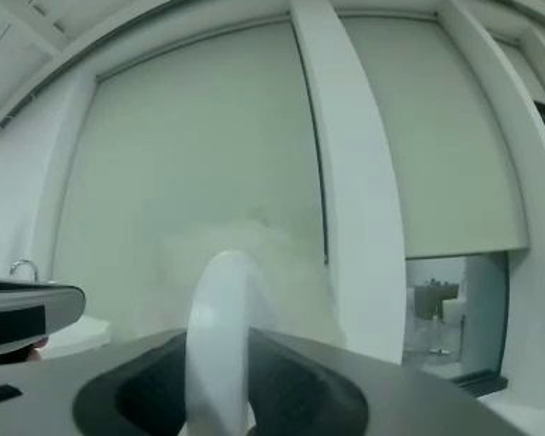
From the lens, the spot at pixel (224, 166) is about 93.3 cm away.
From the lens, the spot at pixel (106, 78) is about 122.2 cm away.
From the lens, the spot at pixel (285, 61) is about 104.0 cm away.
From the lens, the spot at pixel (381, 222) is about 66.1 cm away.
